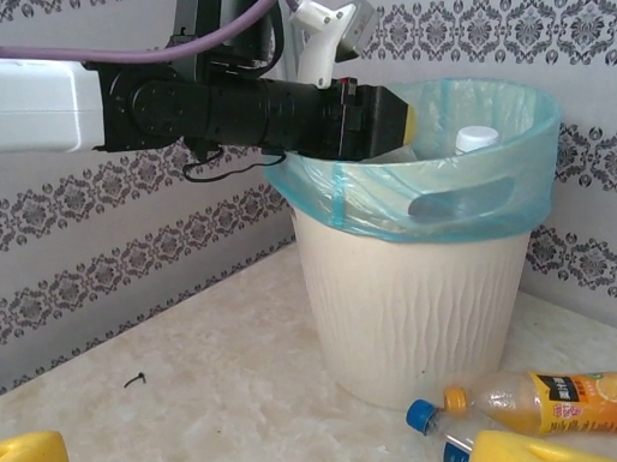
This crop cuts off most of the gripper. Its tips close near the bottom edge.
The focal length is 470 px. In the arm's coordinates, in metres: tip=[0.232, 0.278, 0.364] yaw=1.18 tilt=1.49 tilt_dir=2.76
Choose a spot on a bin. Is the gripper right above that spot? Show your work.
Bin: at (411, 307)
Where the gripper would land: below the picture
Gap right in the picture ≈ 0.106 m
Gap up in the picture ≈ 0.296 m
Picture right, in the arm's axes = (cos(yaw), sin(yaw)) = (cos(1.18), sin(1.18)) = (0.381, 0.925)
Picture up, in the arm's axes = (-sin(yaw), cos(yaw)) = (-0.925, 0.381)
Move = gap right · picture right + gap up · picture up = 0.106 · (0.381, 0.925) + 0.296 · (-0.925, 0.381) = (-0.233, 0.211) m
Goal = tip + move = (0.232, 0.278) + (-0.233, 0.211) = (-0.001, 0.489) m
Distance to move = √((-0.233)² + 0.211²) = 0.314 m
Lined up (within 0.02 m)? 0.314 ≥ 0.02, so no
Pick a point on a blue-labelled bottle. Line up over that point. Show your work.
Blue-labelled bottle: at (430, 419)
Where the gripper would land: below the picture
Gap right in the picture ≈ 0.119 m
Gap up in the picture ≈ 0.270 m
Picture right, in the arm's axes = (cos(yaw), sin(yaw)) = (cos(1.18), sin(1.18)) = (0.381, 0.925)
Picture up, in the arm's axes = (-sin(yaw), cos(yaw)) = (-0.925, 0.381)
Move = gap right · picture right + gap up · picture up = 0.119 · (0.381, 0.925) + 0.270 · (-0.925, 0.381) = (-0.204, 0.213) m
Goal = tip + move = (0.232, 0.278) + (-0.204, 0.213) = (0.028, 0.491) m
Distance to move = √((-0.204)² + 0.213²) = 0.295 m
Lined up before the move (within 0.02 m)? 0.295 ≥ 0.02, so no
